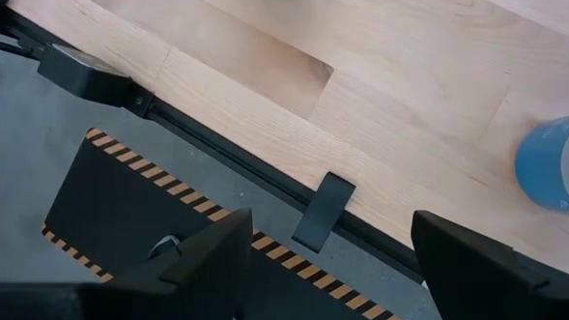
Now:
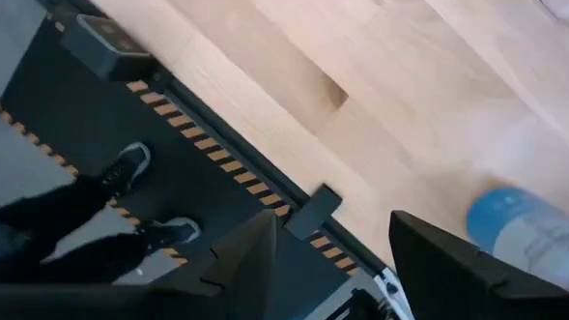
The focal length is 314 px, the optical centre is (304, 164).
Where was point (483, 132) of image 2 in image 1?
[497, 67]
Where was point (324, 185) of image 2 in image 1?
[329, 173]
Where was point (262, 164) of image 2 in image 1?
[257, 167]
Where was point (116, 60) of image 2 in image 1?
[87, 73]
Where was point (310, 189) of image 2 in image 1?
[314, 182]
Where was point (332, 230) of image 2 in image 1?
[350, 227]
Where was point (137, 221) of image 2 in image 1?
out of view
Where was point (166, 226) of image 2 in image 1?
out of view
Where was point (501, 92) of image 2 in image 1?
[501, 19]
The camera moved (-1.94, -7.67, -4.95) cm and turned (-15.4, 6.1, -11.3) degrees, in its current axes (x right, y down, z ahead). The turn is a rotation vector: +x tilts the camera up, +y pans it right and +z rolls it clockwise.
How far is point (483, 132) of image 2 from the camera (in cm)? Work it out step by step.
In image 1: (497, 67)
Lens distortion: small
Corrected for the turn = (497, 67) rotated by (15.4, -6.1, 11.3) degrees = (495, 15)
Shift in y = 15 - 132 = -117 px
Pixels from centre = 15 - 164 = -149 px
Depth = (focal length × move down - pixels from centre × move ahead) / shift = (314 × (-7.67) - (-149) × (-4.95)) / (-117) = (-2408.38 - 737.55) / (-117) = -3145.93 / (-117) = 26.9 cm
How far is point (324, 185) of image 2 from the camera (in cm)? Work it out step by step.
In image 1: (329, 173)
Lens distortion: small
Corrected for the turn = (329, 173) rotated by (15.4, -6.1, 11.3) degrees = (302, 89)
Shift in y = 89 - 185 = -96 px
Pixels from centre = 89 - 164 = -75 px
Depth = (focal length × move down - pixels from centre × move ahead) / shift = (314 × (-7.67) - (-75) × (-4.95)) / (-96) = (-2408.38 - 371.25) / (-96) = -2779.63 / (-96) = 29.0 cm
